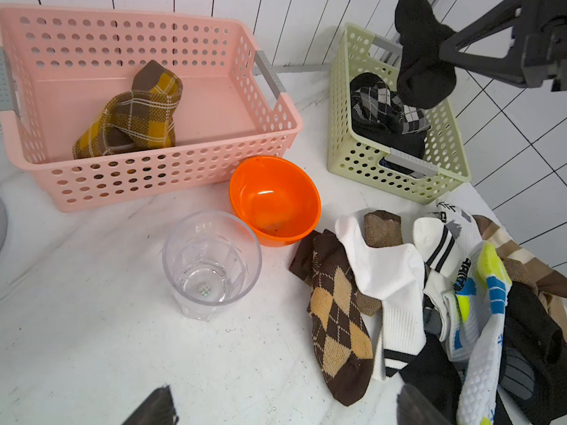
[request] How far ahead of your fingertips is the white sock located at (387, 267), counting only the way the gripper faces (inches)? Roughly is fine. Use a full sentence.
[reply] Along the tool axis, the white sock located at (387, 267) sits beyond the tool tip by 9 inches.
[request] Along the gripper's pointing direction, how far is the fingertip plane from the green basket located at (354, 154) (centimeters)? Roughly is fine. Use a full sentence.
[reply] Measured along the approach axis, the fingertips are short of the green basket located at (354, 154) by 37 centimeters.
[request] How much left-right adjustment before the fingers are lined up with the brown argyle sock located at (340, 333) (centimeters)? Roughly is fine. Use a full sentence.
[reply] Measured left/right from the fingertips, the brown argyle sock located at (340, 333) sits 7 centimeters right.
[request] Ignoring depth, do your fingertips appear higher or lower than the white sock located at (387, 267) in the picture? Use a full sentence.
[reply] The fingertips are lower in the picture.
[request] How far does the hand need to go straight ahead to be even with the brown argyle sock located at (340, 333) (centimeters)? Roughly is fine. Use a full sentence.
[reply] In the gripper's forward direction, the gap from the tips to the brown argyle sock located at (340, 333) measures 19 centimeters.
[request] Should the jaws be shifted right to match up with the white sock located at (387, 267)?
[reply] Yes
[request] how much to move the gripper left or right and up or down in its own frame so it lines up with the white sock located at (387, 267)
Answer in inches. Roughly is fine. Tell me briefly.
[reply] Move the gripper 5 inches right and 4 inches down.
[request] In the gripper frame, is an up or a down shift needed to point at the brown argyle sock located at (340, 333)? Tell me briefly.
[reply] The gripper should go down.
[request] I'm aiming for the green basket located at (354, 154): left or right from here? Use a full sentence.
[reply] Aligning the TCP with the green basket located at (354, 154) requires a shift to the right.
